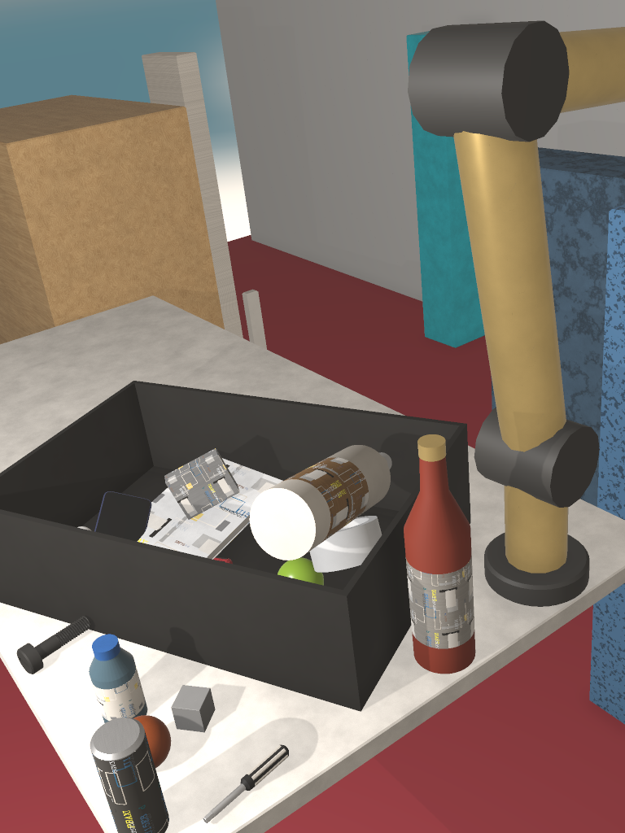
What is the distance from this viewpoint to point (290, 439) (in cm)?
140.0

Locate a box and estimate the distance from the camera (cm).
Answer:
(202, 484), 130.7 cm

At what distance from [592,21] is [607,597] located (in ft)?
7.456

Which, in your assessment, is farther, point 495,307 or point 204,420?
point 204,420

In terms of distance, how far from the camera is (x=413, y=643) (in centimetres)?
107.0

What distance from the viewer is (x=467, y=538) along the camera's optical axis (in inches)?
38.64

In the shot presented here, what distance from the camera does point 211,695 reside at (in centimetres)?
103.3

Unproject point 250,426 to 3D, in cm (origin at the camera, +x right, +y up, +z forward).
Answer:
(-10.2, -1.7, 142.8)

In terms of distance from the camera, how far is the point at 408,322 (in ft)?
14.582

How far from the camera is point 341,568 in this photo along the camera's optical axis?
3.646 ft

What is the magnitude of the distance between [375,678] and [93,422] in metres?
0.651

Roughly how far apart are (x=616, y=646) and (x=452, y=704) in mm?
439

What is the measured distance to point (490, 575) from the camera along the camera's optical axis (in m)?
1.168

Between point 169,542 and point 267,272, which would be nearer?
point 169,542

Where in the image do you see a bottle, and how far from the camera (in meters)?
(439,568), 0.979 meters

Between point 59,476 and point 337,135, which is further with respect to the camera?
point 337,135

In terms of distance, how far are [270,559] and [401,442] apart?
0.260 meters

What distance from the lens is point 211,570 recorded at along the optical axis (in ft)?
3.352

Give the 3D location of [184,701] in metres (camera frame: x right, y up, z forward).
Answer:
(-0.148, -0.330, 1.013)
